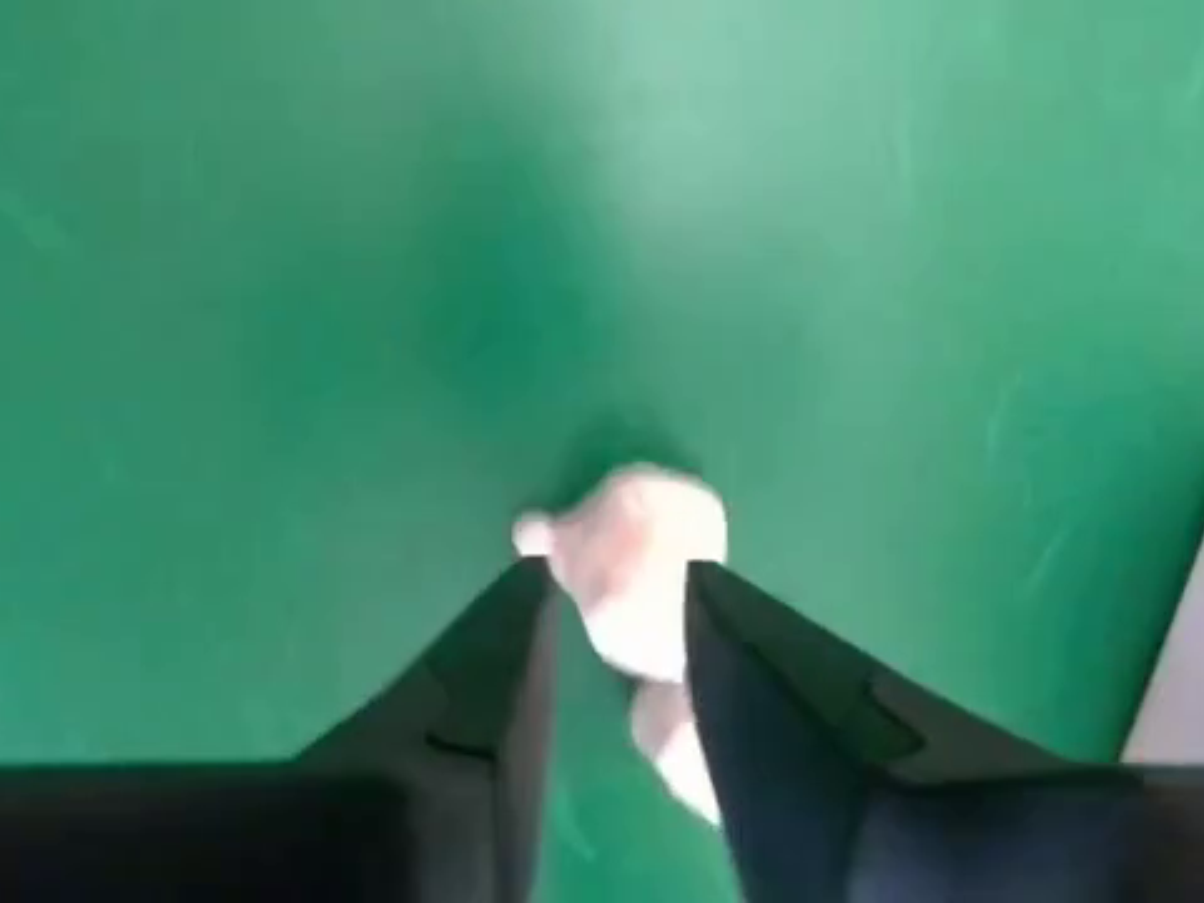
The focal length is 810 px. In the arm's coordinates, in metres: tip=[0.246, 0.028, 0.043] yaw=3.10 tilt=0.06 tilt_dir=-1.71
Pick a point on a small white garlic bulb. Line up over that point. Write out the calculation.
Small white garlic bulb: at (628, 545)
Spot straight below the gripper: (600, 495)
Error right in the picture ≈ 0.004 m
Error up in the picture ≈ -0.006 m
Picture right, in the arm's axes = (cos(yaw), sin(yaw)) = (cos(3.10), sin(3.10)) = (-0.999, 0.042)
Picture up, in the arm's axes = (-sin(yaw), cos(yaw)) = (-0.042, -0.999)
Move = error right * picture right + error up * picture up = 0.004 * (-0.999, 0.042) + (-0.006) * (-0.042, -0.999) = (-0.004, 0.006) m
New position = tip + move = (0.246, 0.028) + (-0.004, 0.006) = (0.242, 0.034) m
Length of the move = sqrt((-0.004)^2 + 0.006^2) = 0.007 m
Lined up to begin with (within 0.02 m)? 0.007 < 0.02, so yes
